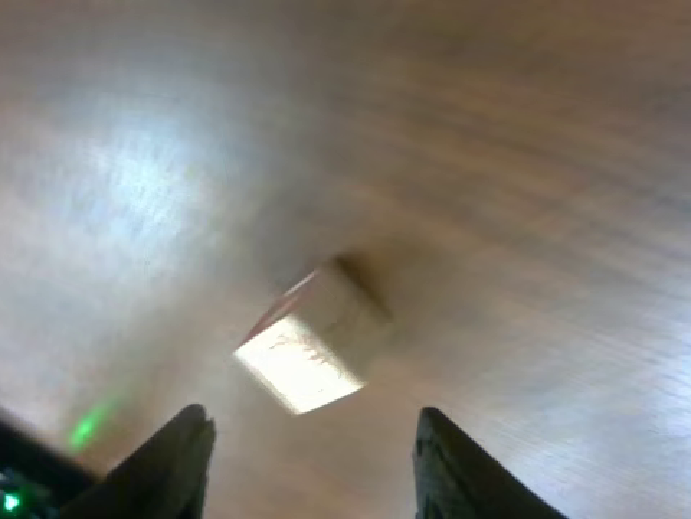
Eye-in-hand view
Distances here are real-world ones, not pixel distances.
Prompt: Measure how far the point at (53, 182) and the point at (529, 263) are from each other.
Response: approximately 17.8 cm

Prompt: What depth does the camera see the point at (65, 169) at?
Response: approximately 17.4 cm

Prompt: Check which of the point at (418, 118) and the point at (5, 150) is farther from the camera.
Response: the point at (5, 150)

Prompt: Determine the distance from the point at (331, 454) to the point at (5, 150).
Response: approximately 19.0 cm

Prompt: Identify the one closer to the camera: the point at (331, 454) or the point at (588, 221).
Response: the point at (588, 221)

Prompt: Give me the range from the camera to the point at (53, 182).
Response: approximately 18.0 cm

